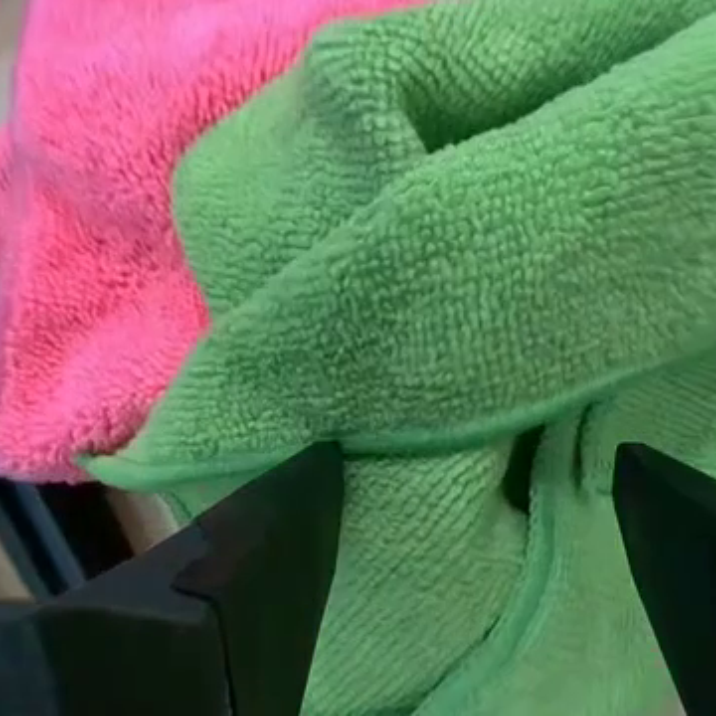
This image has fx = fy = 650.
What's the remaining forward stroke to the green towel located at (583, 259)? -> ~0.6 cm
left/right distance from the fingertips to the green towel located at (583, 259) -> Right by 1.5 cm
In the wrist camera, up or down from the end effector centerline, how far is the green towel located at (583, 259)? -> Up by 3.6 cm
